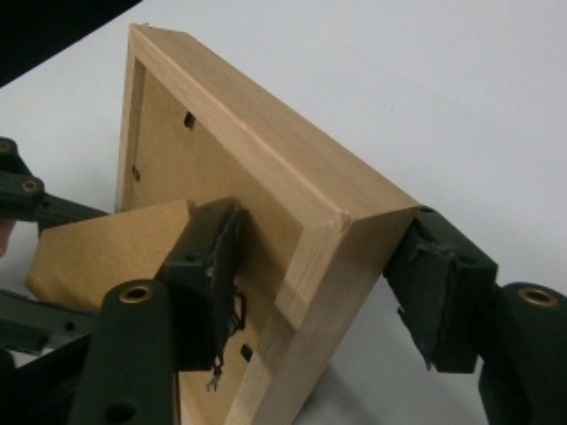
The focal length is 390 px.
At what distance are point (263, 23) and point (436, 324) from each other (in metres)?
0.32

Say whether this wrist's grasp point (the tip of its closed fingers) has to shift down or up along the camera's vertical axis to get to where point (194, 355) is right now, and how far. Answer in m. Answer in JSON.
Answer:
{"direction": "down", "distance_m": 0.021}

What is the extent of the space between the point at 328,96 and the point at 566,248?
159mm

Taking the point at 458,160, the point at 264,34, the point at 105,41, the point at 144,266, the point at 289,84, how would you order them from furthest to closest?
the point at 105,41, the point at 264,34, the point at 289,84, the point at 458,160, the point at 144,266

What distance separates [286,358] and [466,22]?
272 mm

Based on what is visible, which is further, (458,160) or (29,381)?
(458,160)

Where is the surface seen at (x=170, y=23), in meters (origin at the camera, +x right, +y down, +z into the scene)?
(-0.112, -0.187, 0.378)

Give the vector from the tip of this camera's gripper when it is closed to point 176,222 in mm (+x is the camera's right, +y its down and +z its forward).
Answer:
(-38, -4, 1)

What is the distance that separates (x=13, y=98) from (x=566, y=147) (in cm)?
45.4

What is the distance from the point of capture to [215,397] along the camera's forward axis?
0.12m

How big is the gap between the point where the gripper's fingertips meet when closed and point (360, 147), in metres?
0.13

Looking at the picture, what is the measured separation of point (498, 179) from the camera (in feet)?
0.63

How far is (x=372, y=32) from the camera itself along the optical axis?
285 mm

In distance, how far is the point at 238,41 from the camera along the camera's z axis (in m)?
0.33

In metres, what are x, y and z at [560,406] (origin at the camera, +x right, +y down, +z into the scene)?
(0.034, 0.024, 0.047)

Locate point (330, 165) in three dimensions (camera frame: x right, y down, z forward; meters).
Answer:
(0.010, -0.010, 0.086)

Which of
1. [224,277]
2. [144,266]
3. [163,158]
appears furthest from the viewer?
[163,158]

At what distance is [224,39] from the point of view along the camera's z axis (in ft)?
1.10

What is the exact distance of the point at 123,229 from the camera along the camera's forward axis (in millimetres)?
124

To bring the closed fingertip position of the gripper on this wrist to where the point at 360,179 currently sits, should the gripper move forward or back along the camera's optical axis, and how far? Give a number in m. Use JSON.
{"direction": "back", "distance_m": 0.027}

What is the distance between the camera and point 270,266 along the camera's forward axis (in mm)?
92

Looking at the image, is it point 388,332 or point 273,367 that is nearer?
point 273,367

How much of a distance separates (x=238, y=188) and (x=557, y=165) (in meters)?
0.17

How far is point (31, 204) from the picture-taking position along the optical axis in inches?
5.88

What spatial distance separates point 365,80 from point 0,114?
34.3 cm

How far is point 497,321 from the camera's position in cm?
6.8

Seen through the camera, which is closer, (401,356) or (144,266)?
(144,266)
